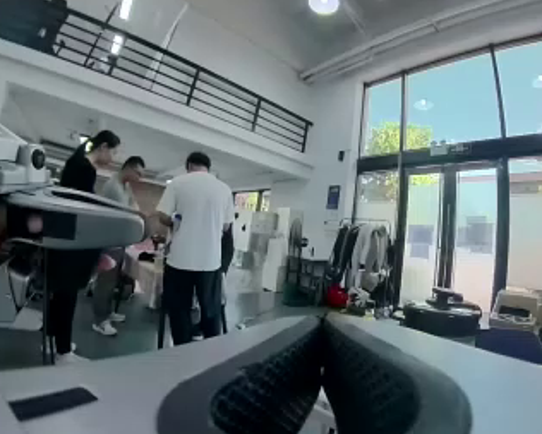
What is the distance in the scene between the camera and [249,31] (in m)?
5.152

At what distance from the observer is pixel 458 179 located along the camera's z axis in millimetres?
3642

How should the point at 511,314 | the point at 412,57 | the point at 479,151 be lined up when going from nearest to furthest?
the point at 511,314 < the point at 479,151 < the point at 412,57

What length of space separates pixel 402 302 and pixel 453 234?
1.588 m

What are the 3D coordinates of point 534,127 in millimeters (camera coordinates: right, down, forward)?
(4075, -1336, 2634)

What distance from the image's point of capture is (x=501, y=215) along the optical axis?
3.014 meters

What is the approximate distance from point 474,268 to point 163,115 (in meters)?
5.837

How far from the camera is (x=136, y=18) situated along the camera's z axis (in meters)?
4.298

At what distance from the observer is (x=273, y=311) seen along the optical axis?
14.394ft

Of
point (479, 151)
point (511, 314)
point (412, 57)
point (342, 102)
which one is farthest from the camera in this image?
point (342, 102)

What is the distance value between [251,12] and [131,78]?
309.4 centimetres

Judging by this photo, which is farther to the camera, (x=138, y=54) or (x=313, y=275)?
(x=313, y=275)

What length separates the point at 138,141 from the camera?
513.9 cm

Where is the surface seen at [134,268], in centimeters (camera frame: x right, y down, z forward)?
(-146.2, 55.9, 272.2)

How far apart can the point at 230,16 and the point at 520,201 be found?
263.34 inches

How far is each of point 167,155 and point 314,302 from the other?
4578 mm

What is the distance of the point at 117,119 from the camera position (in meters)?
4.121

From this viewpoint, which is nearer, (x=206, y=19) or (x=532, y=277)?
(x=532, y=277)

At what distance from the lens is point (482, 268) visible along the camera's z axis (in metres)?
3.214

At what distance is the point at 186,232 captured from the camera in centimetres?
247.1

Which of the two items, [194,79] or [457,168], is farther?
[194,79]

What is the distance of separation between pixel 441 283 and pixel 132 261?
4484 mm

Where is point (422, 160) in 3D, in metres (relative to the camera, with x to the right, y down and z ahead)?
(2.787, -1.024, 4.187)
